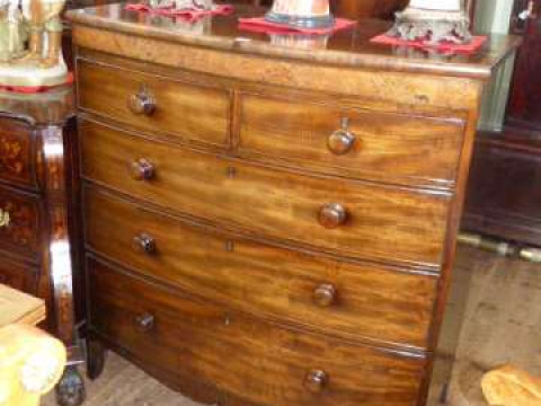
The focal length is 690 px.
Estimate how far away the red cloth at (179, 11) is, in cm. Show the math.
Edge pixels: (126, 9), (232, 11)
Physical size: about 24.2 cm
Size in pixels = sqrt((232 - 126)^2 + (11 - 9)^2) = 106 px
Distance from the camera = focal length * physical size / size in pixels = 690 * 24.2 / 106 = 157.5 cm
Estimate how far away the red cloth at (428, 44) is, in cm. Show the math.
Edge pixels: (370, 40), (485, 42)
Physical size: about 21.8 cm
Size in pixels = sqrt((485 - 370)^2 + (42 - 40)^2) = 115 px
Distance from the camera = focal length * physical size / size in pixels = 690 * 21.8 / 115 = 130.8 cm
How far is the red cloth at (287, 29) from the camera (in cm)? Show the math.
Edge pixels: (237, 23), (354, 26)
Physical size: about 24.3 cm
Size in pixels = sqrt((354 - 237)^2 + (26 - 23)^2) = 117 px
Distance from the camera = focal length * physical size / size in pixels = 690 * 24.3 / 117 = 143.3 cm
